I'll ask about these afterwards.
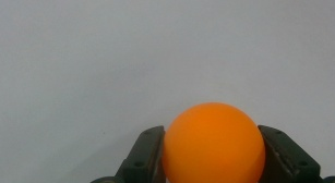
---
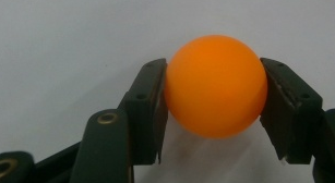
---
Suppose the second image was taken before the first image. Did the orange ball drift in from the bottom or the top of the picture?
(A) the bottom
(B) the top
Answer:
B
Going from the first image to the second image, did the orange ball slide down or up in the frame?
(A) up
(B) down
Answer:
A
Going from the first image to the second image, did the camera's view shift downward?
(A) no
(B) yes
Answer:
B
